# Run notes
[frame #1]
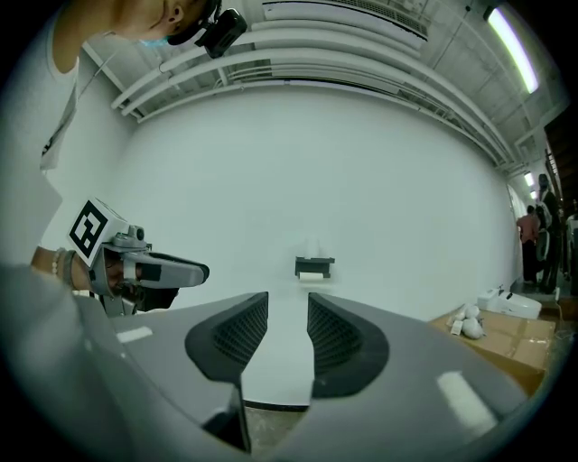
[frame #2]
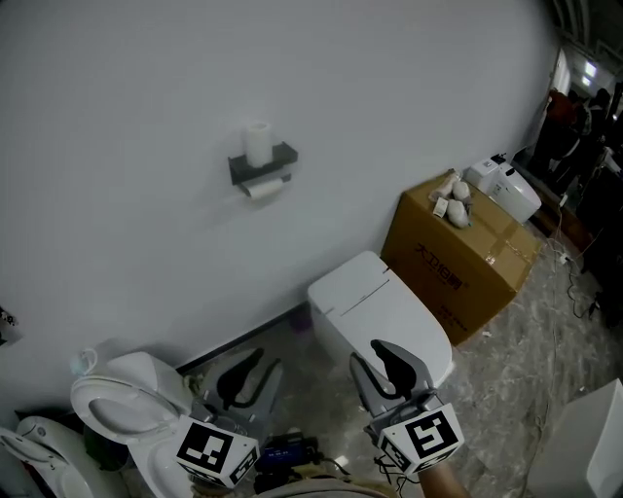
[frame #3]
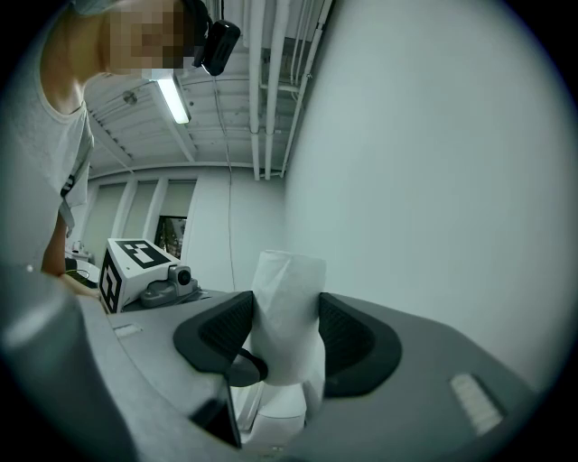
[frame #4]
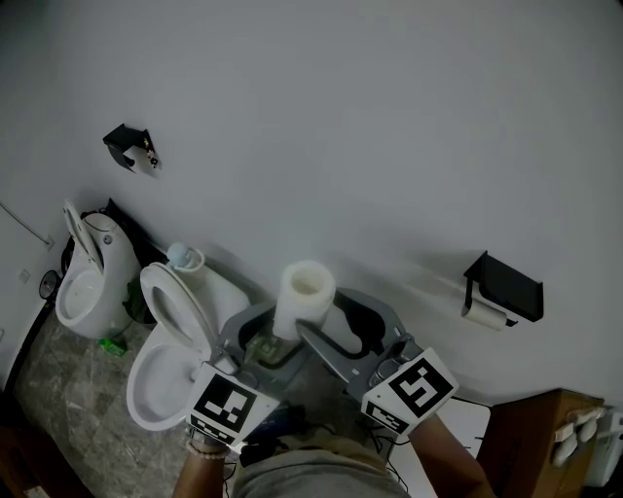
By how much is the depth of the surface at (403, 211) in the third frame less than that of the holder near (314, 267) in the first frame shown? 418 mm
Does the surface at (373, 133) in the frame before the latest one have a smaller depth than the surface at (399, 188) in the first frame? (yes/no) Yes
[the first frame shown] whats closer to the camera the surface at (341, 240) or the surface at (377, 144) The surface at (341, 240)
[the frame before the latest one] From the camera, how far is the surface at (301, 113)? 1196 mm
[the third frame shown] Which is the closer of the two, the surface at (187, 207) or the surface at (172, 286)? The surface at (172, 286)
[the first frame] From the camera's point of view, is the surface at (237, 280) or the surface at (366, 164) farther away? The surface at (366, 164)
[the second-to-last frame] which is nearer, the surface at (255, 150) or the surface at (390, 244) The surface at (390, 244)
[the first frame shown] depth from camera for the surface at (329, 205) 704 mm
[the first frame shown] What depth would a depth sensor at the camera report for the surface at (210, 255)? 666 mm
